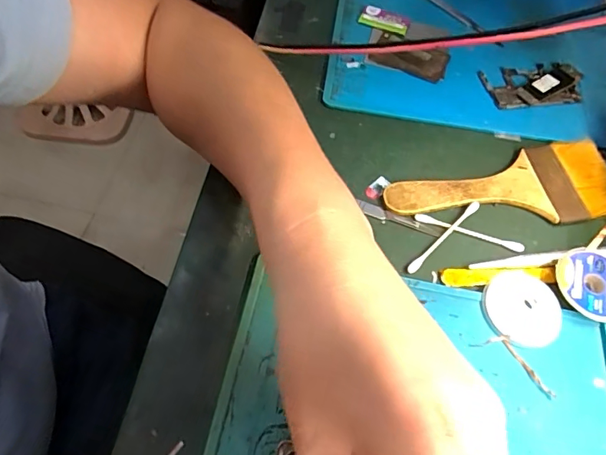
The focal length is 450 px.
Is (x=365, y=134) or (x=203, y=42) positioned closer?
(x=203, y=42)

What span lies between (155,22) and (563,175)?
0.960 ft

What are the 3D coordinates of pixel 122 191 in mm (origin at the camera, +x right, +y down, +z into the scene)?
(-475, -94, 1178)

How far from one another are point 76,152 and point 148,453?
3.901 feet

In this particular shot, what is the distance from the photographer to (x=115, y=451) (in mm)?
217

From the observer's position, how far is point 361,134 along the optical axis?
13.04 inches

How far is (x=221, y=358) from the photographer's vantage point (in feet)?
0.80

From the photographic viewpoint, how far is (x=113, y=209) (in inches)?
44.96

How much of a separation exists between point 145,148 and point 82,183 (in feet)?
0.65

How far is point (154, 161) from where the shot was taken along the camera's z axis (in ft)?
4.11

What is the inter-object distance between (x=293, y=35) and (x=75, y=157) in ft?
3.38

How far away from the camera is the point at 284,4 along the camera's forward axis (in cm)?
40.2

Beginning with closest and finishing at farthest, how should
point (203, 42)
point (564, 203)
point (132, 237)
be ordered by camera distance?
point (203, 42), point (564, 203), point (132, 237)

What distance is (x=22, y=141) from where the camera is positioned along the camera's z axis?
1212 mm

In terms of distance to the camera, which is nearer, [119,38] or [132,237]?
[119,38]

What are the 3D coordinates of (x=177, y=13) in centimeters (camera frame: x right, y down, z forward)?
(-8.1, -13.7, 28.8)

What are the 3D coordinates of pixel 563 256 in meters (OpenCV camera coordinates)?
(0.162, 0.018, 0.278)

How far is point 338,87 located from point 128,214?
921 mm

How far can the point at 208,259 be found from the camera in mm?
275

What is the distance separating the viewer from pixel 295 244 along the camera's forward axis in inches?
6.78

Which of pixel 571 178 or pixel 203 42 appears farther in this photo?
pixel 571 178

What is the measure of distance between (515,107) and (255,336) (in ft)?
0.88

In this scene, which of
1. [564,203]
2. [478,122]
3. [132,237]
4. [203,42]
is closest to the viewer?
[203,42]
